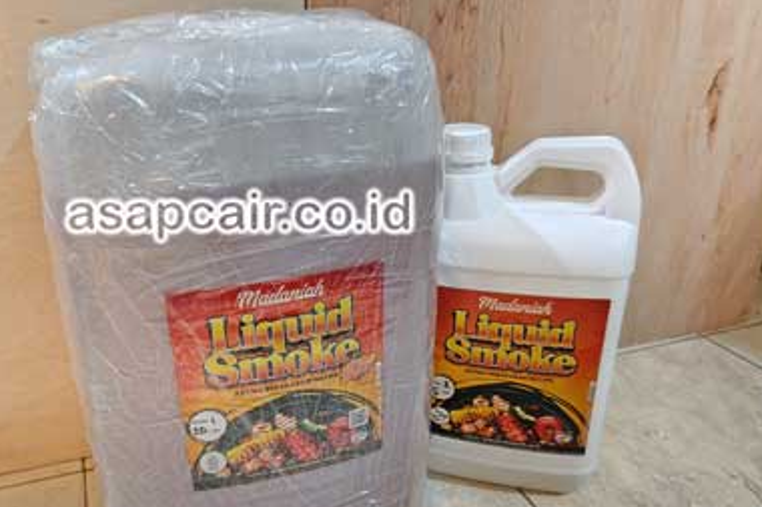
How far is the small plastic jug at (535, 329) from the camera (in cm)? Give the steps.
Endpoints: (553, 136), (535, 491)
Real size ≈ 34.0 cm
Size in pixels = √((553 - 535)² + (491 - 136)²) = 355 px
Focal length ≈ 640 px
Distance = focal length · real size / size in pixels = 640 · 34.0 / 355 = 61.3 cm
